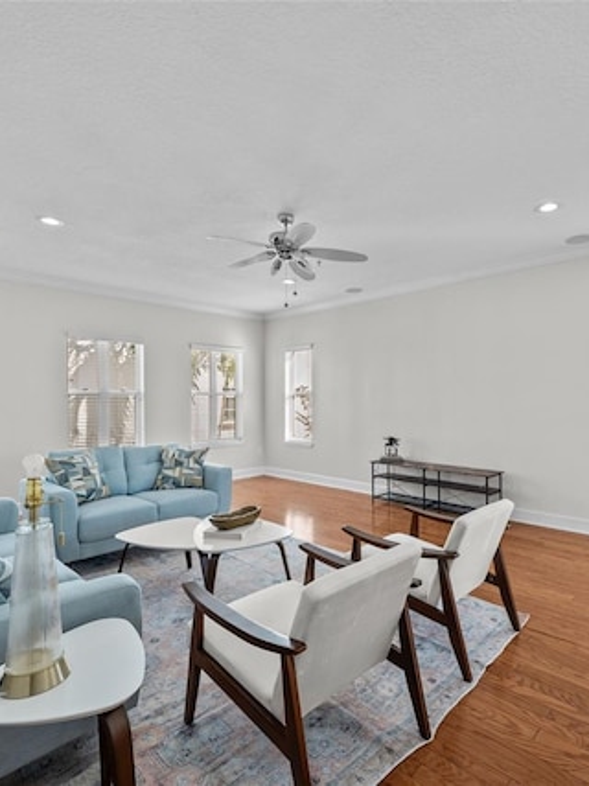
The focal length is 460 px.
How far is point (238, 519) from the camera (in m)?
2.978
